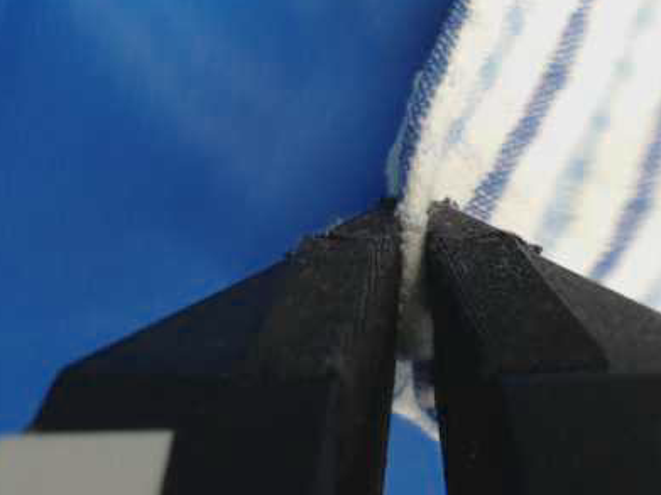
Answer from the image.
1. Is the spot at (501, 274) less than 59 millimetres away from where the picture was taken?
No
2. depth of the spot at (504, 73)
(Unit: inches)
Around 8.4 inches
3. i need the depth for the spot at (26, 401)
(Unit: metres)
Around 0.216 metres
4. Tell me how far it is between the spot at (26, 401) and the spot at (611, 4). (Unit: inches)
Around 5.6 inches
